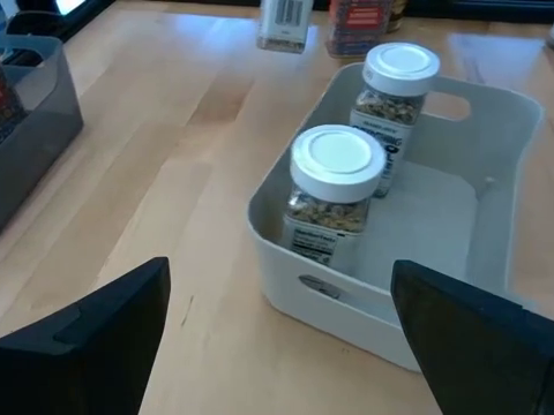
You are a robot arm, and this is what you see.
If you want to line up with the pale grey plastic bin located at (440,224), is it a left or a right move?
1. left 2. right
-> 2
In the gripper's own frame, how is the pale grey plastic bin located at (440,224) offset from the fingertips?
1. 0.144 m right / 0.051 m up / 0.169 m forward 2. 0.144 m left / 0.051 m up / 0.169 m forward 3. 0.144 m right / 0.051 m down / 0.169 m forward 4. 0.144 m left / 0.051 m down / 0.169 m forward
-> 3
